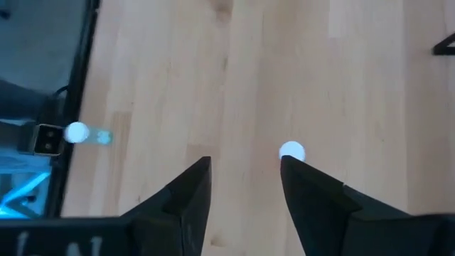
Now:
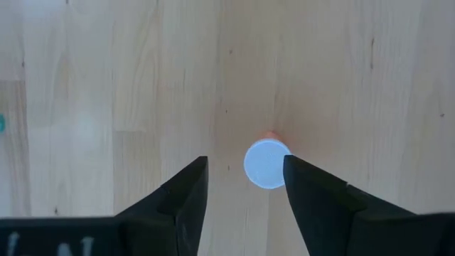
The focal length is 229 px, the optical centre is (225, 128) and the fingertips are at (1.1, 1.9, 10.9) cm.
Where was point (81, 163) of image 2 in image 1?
[162, 165]
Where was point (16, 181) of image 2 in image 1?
[112, 177]
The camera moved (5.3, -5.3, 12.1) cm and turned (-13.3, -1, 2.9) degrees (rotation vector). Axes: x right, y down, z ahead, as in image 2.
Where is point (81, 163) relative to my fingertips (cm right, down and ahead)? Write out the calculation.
Match in image 1: (162, 165)
Lens distortion: small
Without the rotation = (162, 165) rotated by (13.3, 1, -2.9) degrees = (168, 114)
Shift in x = 168 − 81 = 87 px
Pixels from centre = 168 − 225 = -57 px
Depth = (focal length × move right − pixels from centre × move ahead) ÷ shift = (229 × 5.3 − (-57) × 12.1) ÷ 87 = (1213.7 − (-689.7)) ÷ 87 = 1903.4 ÷ 87 = 21.9 cm
Right of the camera ≈ -14.0 cm
Down from the camera ≈ 3.4 cm
From the fingertips = (right, down, depth) − fingertips = (-14.0, 3.4, 21.9) − (1.1, 1.9, 10.9) = (-15.1, 1.5, 11.0) cm
Between the fingers? no
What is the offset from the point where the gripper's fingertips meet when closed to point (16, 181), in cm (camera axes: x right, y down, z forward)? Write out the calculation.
Match in image 1: (112, 177)
Lens distortion: small
Without the rotation = (112, 177) rotated by (13.3, 1, -2.9) degrees = (121, 128)
Shift in x = 121 − 16 = 105 px
Pixels from centre = 121 − 225 = -104 px
Depth = (focal length × move right − pixels from centre × move ahead) ÷ shift = (229 × 5.3 − (-104) × 12.1) ÷ 105 = (1213.7 − (-1258.4)) ÷ 105 = 2472.1 ÷ 105 = 23.5 cm
Right of the camera ≈ -21.8 cm
Down from the camera ≈ 5.6 cm
From the fingertips = (right, down, depth) − fingertips = (-21.8, 5.6, 23.5) − (1.1, 1.9, 10.9) = (-22.9, 3.7, 12.6) cm
Between the fingers? no
